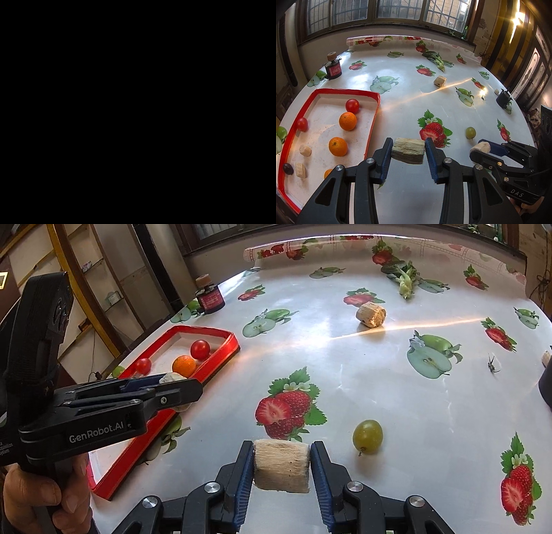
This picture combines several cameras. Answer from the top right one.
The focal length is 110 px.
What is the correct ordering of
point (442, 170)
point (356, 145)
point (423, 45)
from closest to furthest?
point (442, 170) → point (356, 145) → point (423, 45)

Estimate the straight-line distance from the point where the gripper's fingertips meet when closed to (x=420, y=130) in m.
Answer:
0.091

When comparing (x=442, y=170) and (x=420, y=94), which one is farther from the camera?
(x=420, y=94)

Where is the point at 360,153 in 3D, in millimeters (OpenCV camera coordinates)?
(-86, 72, 165)

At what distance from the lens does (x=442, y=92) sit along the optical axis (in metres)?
0.311

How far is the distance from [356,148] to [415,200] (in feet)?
0.454

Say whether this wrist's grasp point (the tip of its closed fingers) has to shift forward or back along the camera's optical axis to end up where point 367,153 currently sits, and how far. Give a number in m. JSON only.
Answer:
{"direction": "forward", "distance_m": 0.023}

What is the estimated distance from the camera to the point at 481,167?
0.201ft

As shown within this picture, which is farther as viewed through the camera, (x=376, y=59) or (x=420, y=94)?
(x=376, y=59)

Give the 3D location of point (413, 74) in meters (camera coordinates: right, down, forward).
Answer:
(0.017, -0.132, 0.352)

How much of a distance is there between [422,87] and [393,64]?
6.81 inches

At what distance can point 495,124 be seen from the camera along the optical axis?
0.864 ft

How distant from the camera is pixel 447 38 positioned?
102.1cm

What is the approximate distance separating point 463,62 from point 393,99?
0.570 meters

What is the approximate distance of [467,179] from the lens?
0.062m

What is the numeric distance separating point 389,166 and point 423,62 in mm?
427

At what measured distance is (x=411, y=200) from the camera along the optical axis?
128 millimetres

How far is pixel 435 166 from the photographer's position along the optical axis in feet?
0.242

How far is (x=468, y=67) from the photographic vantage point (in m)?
0.532

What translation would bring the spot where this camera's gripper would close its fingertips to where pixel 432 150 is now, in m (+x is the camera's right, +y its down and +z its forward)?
(0.023, 0.000, -0.037)

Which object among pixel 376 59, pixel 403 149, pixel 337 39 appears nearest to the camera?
pixel 403 149

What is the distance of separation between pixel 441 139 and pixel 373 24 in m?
1.385

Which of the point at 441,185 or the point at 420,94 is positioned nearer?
the point at 441,185

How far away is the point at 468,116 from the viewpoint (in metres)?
0.264

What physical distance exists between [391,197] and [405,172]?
2.01 inches

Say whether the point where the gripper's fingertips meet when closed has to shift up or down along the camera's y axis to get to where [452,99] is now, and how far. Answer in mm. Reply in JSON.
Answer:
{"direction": "up", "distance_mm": 75}

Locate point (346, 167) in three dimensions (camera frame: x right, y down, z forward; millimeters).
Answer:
(-106, 94, 143)
